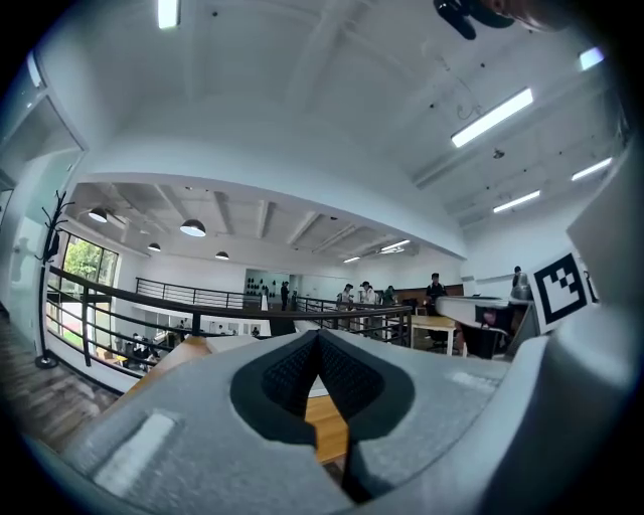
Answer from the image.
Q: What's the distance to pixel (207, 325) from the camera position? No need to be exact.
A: 5.8 m
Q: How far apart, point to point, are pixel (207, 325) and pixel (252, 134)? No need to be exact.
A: 7.8 m
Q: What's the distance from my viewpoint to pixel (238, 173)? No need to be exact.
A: 1.4 m
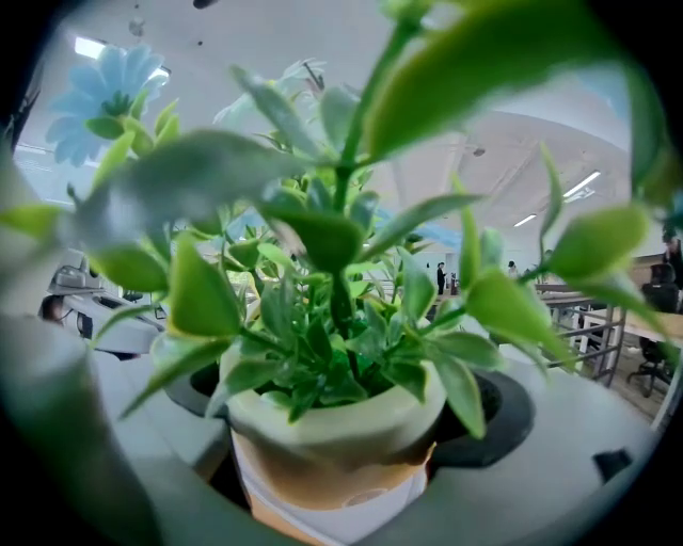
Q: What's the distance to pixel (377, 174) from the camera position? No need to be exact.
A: 3.8 m
